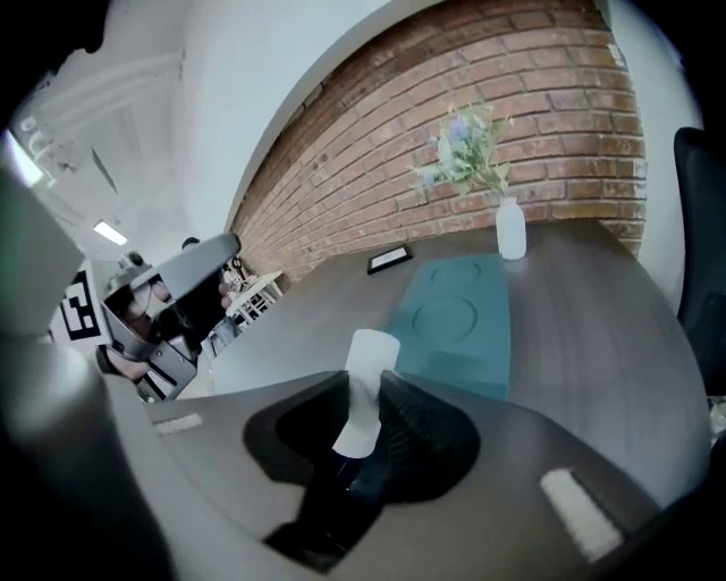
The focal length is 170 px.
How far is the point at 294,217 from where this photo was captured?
919mm

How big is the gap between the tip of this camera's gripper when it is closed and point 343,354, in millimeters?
227

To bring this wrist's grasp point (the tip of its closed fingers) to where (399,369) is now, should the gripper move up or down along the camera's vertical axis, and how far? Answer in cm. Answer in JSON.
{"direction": "down", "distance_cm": 3.4}

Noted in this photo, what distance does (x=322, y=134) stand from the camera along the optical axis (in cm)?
52.0

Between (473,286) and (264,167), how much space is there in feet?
3.72

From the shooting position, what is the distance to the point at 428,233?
23.00 inches

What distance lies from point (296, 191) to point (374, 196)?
0.46 meters

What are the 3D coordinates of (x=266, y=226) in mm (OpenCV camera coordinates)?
(-763, -450, 1146)

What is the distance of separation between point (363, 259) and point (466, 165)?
0.51 m

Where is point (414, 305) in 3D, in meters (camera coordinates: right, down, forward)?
(0.068, 0.029, 0.234)

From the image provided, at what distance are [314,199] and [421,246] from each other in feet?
1.85

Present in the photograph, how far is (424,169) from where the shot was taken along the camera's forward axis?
0.32 meters

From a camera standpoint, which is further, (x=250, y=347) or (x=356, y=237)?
(x=356, y=237)

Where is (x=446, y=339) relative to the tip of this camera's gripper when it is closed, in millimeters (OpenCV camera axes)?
(92, 5, 61)

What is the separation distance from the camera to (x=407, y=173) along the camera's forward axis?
1.595 ft

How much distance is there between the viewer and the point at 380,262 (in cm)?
56.2

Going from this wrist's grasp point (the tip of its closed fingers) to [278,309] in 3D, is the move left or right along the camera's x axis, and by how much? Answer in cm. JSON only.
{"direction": "left", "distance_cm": 36.3}

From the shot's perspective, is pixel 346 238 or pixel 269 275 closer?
pixel 346 238

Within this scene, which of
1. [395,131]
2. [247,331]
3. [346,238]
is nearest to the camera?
[395,131]

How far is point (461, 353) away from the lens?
0.15 metres

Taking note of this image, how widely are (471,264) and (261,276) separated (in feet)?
7.17

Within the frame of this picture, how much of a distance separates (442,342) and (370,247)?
65.8 centimetres

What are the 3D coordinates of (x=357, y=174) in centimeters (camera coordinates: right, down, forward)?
(-3.3, -42.0, 57.5)

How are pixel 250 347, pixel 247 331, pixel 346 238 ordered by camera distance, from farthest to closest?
pixel 346 238 → pixel 247 331 → pixel 250 347

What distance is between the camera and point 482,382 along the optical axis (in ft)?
0.38

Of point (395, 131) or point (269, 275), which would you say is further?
point (269, 275)

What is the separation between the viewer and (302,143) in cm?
58.1
